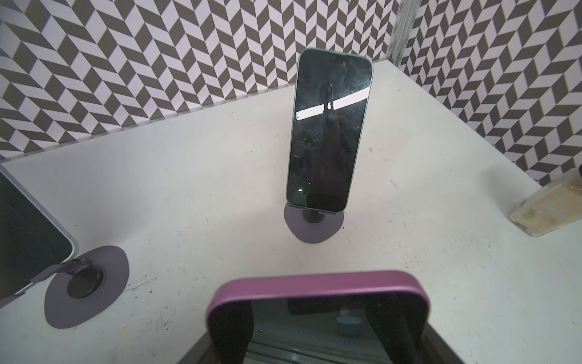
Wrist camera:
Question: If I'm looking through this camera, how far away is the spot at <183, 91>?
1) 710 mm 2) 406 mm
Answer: 2)

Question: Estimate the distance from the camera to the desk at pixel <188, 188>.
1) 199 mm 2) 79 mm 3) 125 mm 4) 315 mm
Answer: 4)

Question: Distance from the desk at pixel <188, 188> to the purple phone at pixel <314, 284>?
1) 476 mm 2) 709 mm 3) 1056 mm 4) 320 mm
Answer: 4)

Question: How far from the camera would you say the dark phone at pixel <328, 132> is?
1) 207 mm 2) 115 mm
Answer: 1)

